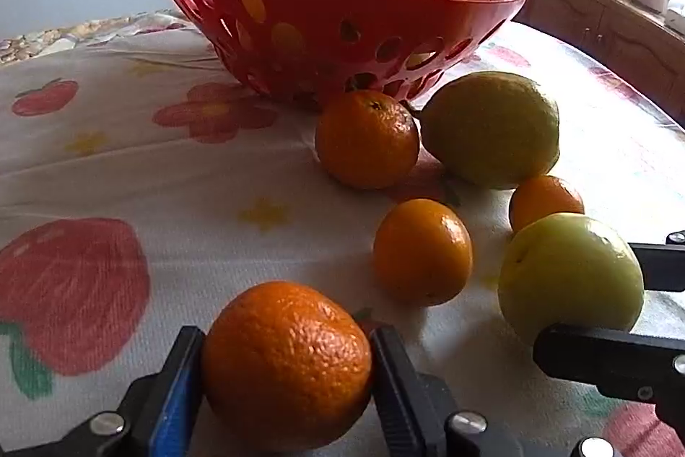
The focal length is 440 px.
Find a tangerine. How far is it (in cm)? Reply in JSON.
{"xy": [284, 353], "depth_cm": 9.4}
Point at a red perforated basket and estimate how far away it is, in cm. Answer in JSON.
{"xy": [328, 37], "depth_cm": 17.6}
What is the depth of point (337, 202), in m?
0.194
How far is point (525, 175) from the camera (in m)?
0.179
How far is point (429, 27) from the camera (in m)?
0.169
